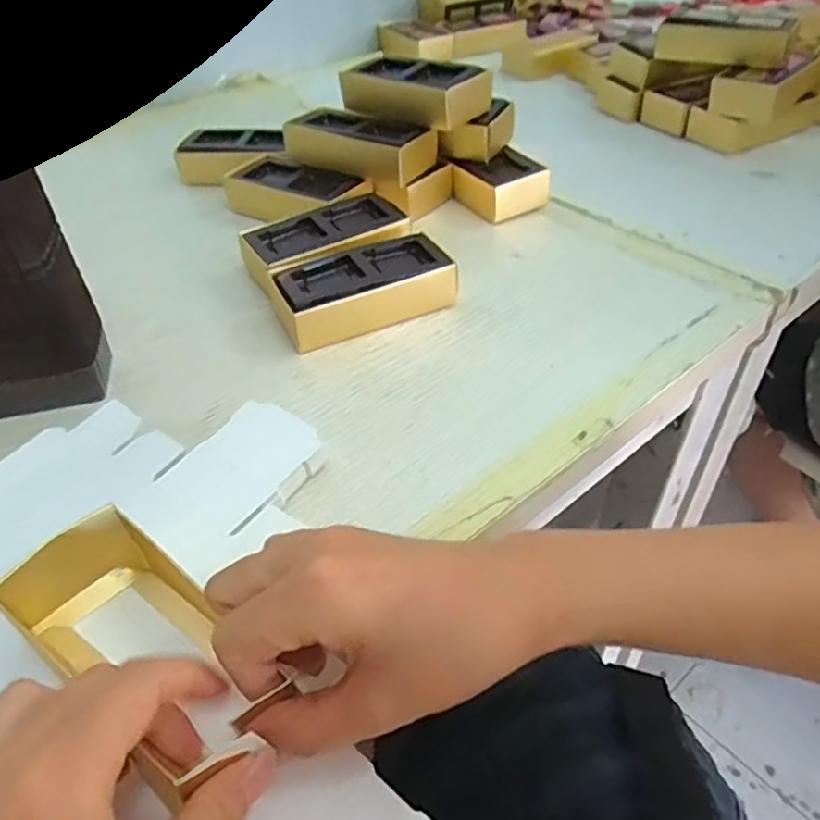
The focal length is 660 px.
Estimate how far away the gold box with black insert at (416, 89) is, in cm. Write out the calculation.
Edge pixels: (340, 86), (491, 100)
Real span ~ 12.2 cm
Span in pixels = sqrt((491 - 340)**2 + (100 - 86)**2) = 152 px
Depth = focal length * real span / span in pixels = 660 * 12.2 / 152 = 53.0 cm
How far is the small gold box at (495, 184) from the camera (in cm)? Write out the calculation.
Edge pixels: (452, 185), (550, 184)
Real span ~ 8.1 cm
Span in pixels = sqrt((550 - 452)**2 + (185 - 184)**2) = 98 px
Depth = focal length * real span / span in pixels = 660 * 8.1 / 98 = 54.6 cm
